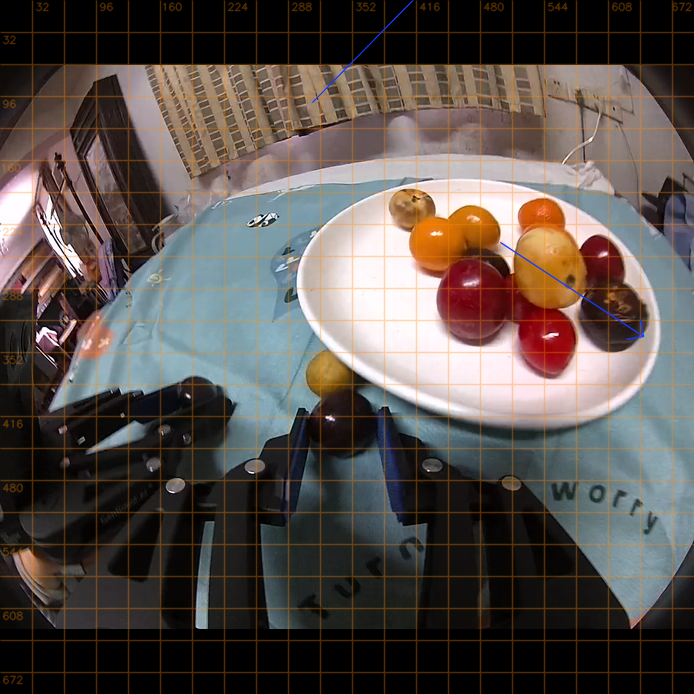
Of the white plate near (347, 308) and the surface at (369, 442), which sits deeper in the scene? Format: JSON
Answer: {"result": "white plate near (347, 308)"}
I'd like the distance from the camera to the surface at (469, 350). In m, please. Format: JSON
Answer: {"result_m": 0.129}
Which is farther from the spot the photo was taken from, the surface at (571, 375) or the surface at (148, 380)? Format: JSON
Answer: {"result": "surface at (148, 380)"}
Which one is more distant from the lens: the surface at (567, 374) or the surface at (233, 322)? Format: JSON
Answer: {"result": "surface at (233, 322)"}
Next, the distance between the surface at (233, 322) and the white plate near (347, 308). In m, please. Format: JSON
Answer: {"result_m": 0.101}
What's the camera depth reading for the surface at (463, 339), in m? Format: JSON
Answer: {"result_m": 0.134}
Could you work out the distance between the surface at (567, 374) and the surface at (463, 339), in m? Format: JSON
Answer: {"result_m": 0.063}
